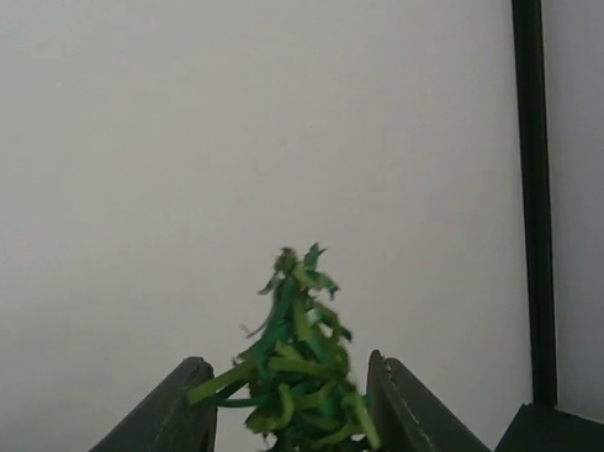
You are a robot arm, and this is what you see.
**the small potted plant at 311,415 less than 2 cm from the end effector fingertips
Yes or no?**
yes

